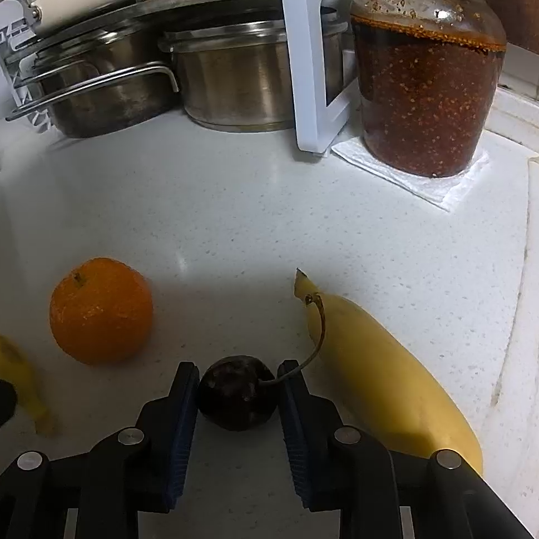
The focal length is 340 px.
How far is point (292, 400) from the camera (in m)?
0.096
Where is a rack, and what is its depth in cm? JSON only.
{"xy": [310, 38], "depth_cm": 14.5}
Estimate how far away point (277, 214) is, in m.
0.195
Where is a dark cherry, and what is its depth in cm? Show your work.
Pixel: (238, 392)
Edge pixels: (210, 366), (266, 422)
Size in pixels = sqrt((266 - 210)^2 + (422 - 366)^2) = 79 px
True size ≈ 2.7 cm
Depth = focal length * true size / size in pixels = 340 * 2.7 / 79 = 11.6 cm
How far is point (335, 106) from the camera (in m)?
0.208
